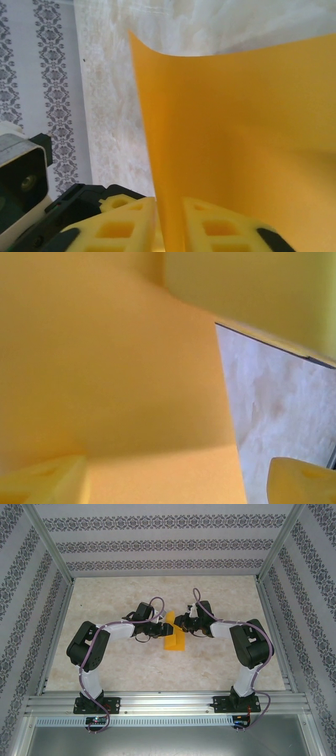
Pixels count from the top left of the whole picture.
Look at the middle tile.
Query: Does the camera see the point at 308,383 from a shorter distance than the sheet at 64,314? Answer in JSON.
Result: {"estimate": false}
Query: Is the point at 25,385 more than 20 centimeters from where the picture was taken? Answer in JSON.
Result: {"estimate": false}
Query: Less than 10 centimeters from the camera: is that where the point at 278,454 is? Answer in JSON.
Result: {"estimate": false}
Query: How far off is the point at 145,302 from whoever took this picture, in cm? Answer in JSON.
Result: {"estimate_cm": 9.4}
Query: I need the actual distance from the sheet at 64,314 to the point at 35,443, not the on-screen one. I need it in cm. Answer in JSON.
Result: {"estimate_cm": 3.8}
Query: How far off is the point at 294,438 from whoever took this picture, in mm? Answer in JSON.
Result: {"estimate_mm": 330}
